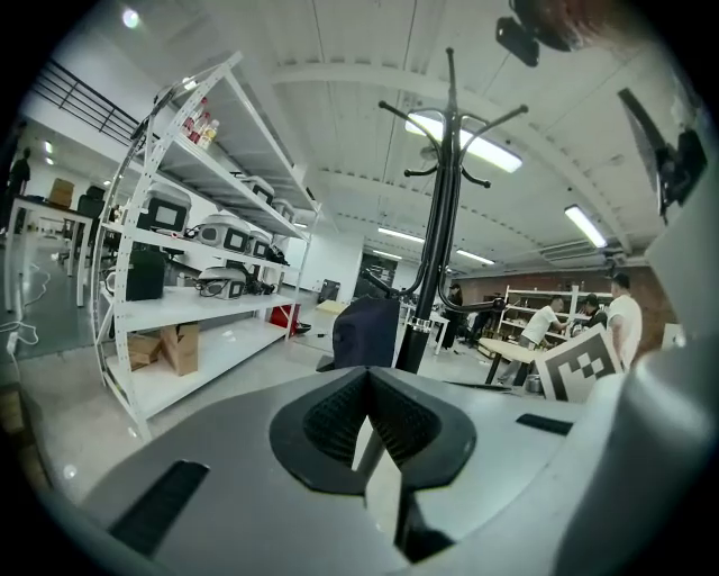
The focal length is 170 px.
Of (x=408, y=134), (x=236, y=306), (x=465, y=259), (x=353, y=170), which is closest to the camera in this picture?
(x=236, y=306)

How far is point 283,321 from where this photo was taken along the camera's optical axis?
232.1 centimetres

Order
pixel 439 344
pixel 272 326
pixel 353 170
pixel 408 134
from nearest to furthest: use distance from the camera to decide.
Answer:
pixel 408 134 < pixel 272 326 < pixel 353 170 < pixel 439 344

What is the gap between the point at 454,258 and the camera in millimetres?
4622

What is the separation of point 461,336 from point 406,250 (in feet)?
10.57

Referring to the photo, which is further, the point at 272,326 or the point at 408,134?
the point at 272,326

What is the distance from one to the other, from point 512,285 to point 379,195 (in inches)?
178.65

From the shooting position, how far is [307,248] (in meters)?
2.17

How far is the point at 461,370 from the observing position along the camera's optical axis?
251.7 cm

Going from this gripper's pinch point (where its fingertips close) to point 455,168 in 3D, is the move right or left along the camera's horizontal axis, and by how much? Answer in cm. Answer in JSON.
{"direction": "right", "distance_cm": 20.1}

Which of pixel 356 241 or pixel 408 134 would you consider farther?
pixel 356 241

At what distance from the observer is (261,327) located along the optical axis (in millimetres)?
1941

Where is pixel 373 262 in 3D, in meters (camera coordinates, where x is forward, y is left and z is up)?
(5.130, -0.346, 0.704)

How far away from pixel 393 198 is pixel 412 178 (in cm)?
79.8

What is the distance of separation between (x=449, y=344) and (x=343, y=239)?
4.02 metres

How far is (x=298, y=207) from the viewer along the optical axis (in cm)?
217.0

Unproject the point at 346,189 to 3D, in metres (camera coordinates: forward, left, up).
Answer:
(3.323, 0.333, 2.050)

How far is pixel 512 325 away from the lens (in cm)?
376.0

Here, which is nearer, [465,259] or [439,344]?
[439,344]

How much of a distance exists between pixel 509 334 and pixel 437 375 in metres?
3.35

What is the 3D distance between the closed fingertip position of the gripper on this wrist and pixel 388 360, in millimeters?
176

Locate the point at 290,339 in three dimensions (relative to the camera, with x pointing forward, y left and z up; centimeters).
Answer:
(226.7, 103.0, -76.9)

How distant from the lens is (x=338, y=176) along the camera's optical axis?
2853 mm

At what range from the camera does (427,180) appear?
93.45 inches

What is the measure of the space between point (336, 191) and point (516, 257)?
5.10 m

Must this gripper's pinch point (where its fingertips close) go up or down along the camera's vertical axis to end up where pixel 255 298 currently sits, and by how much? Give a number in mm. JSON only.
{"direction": "down", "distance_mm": 78}

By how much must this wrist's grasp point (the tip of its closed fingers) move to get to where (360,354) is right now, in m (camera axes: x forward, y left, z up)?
(0.166, 0.012, -0.065)
